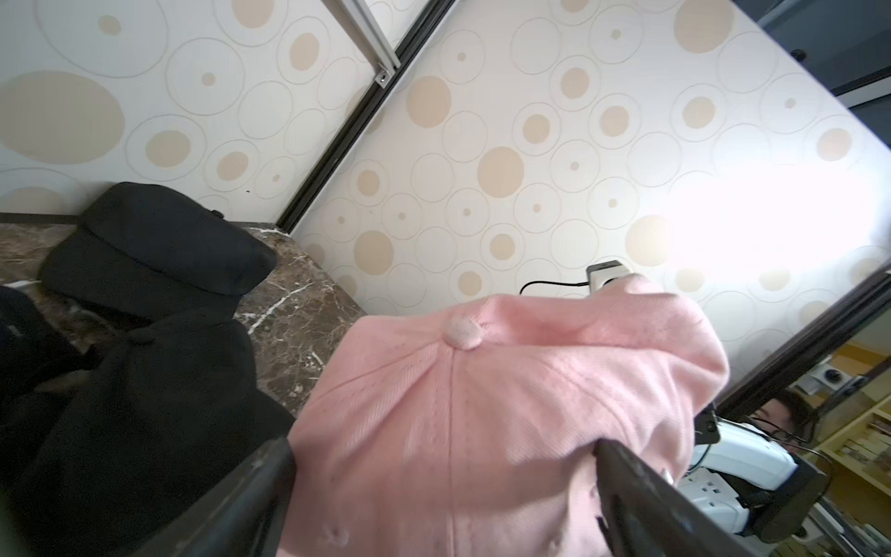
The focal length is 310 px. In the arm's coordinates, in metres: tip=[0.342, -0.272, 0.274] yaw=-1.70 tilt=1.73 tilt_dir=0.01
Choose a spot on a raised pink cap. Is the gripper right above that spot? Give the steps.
Raised pink cap: pixel (506, 409)
Going straight down, the gripper lands at: (442, 453)
Error right in the picture ≈ 0.004 m
Error up in the picture ≈ -0.002 m
Picture right, in the arm's axes = (cos(yaw), sin(yaw)) = (cos(-1.70), sin(-1.70)) = (-0.129, -0.992)
Picture up, in the arm's axes = (-sin(yaw), cos(yaw)) = (0.992, -0.129)
Move = error right × picture right + error up × picture up = 0.004 × (-0.129, -0.992) + (-0.002) × (0.992, -0.129) = (-0.003, -0.004) m
Target = tip + move = (0.342, -0.272) + (-0.003, -0.004) = (0.339, -0.276) m
Distance to move = √((-0.003)² + (-0.004)²) = 0.005 m
Lined up (within 0.02 m)? 0.005 < 0.02, so yes
